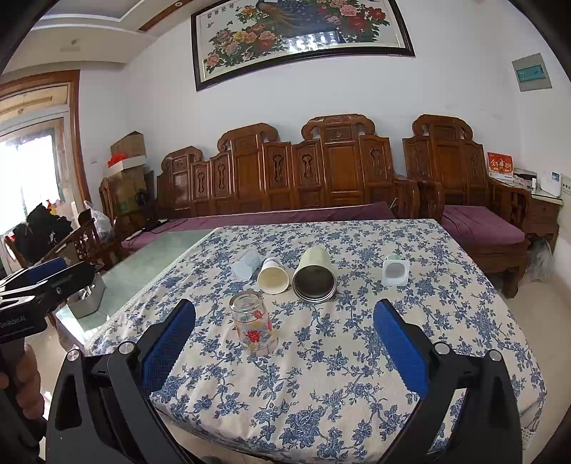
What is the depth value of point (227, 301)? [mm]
Roughly 499 millimetres.

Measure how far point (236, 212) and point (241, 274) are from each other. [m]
1.212 metres

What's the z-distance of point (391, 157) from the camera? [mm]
About 1298 millimetres.

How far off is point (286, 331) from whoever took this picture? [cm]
39.0 centimetres, roughly.

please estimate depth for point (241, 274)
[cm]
Maybe 58.0 centimetres.

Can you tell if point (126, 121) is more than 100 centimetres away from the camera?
Yes.

